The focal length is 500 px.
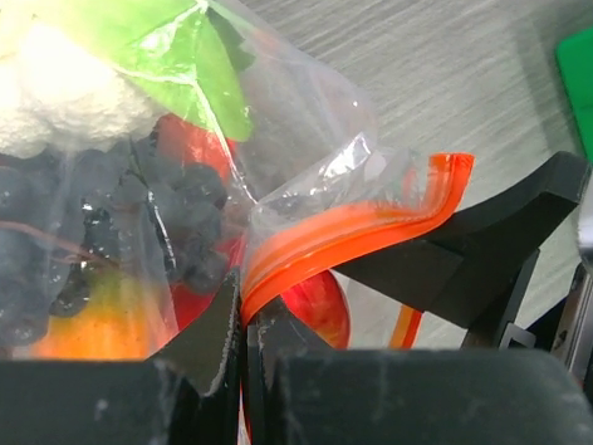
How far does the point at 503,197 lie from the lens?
176 millimetres

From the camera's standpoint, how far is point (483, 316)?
0.655 feet

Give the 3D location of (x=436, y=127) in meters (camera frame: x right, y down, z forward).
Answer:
(0.091, -0.062, 0.329)

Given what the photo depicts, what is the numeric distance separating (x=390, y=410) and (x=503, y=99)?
14.02 inches

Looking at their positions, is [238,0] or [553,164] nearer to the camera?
[553,164]

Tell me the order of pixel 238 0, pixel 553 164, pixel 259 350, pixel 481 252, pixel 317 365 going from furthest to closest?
1. pixel 238 0
2. pixel 481 252
3. pixel 553 164
4. pixel 259 350
5. pixel 317 365

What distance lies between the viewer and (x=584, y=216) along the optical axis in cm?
8.8

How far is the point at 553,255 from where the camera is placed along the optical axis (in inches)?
14.39

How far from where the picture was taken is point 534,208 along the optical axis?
16.1 centimetres

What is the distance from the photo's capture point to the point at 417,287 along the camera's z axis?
0.210 m

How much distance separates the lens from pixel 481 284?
0.635 feet

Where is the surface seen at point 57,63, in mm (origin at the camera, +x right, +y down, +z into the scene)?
(-95, -63, 188)

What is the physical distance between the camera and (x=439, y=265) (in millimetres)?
195

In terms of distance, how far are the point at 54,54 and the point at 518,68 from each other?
301 mm

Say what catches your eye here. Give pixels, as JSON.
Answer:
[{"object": "orange zip strip", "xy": [361, 231]}]

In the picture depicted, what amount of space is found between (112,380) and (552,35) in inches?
16.08

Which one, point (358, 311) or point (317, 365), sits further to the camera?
point (358, 311)

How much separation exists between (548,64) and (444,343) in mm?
211
